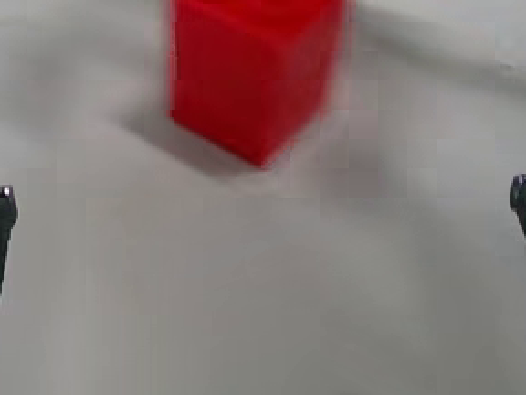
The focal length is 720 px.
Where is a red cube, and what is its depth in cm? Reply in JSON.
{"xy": [256, 53], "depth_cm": 15.1}
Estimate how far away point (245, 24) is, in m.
0.151
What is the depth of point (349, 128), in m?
0.184
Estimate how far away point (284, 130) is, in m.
0.170
